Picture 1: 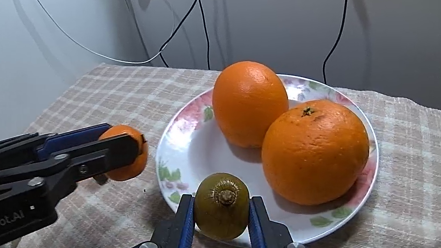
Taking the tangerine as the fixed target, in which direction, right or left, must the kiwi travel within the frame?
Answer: Left
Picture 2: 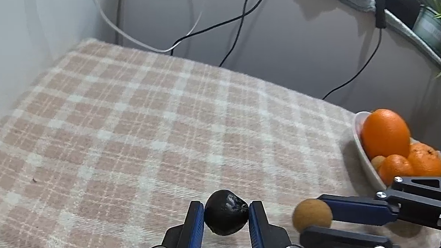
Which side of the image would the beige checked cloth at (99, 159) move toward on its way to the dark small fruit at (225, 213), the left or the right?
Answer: Right
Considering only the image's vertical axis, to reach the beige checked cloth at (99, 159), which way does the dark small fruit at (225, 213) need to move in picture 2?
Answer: Up
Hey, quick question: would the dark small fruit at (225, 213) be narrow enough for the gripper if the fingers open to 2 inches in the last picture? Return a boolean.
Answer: True
